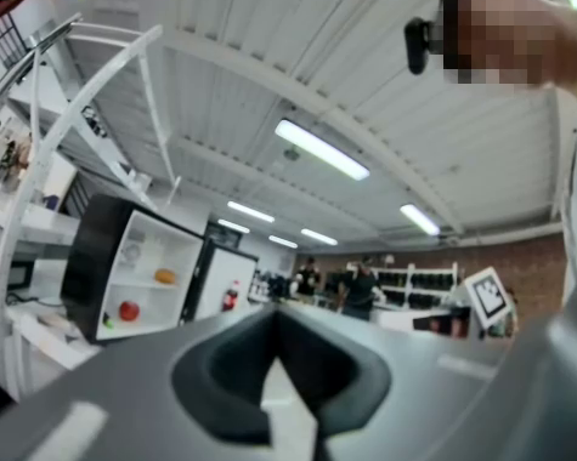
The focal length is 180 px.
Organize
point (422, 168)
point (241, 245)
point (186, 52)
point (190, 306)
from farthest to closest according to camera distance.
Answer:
point (241, 245) → point (422, 168) → point (186, 52) → point (190, 306)

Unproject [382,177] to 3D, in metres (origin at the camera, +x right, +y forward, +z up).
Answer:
(1.457, 2.616, 0.795)

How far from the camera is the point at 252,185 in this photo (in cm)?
386.8

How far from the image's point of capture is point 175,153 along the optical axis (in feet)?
10.19

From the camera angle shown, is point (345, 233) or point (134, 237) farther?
point (345, 233)

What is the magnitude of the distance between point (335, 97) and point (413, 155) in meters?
1.26

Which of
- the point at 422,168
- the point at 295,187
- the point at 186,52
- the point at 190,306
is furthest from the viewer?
the point at 295,187

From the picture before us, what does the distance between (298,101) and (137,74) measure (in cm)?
134.5

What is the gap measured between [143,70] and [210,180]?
3.85 metres

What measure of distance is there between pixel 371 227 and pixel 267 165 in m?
3.02

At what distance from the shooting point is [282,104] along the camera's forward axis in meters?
1.77

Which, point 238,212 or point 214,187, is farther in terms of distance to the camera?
point 238,212

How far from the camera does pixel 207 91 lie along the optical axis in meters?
1.69

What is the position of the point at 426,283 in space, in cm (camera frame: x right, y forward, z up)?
(292.3, 337.1, -115.3)

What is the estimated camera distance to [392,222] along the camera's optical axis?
4.06 meters

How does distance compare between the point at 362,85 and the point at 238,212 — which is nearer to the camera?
the point at 362,85

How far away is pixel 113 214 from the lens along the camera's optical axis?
0.42 meters

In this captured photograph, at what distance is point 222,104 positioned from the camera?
6.188ft

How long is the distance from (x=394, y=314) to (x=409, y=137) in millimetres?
2322

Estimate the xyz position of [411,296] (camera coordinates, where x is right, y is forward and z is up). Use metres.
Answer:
(2.658, 3.535, -1.463)

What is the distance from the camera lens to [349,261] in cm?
535.9

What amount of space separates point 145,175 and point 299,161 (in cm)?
226.2

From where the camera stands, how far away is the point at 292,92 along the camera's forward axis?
1408mm
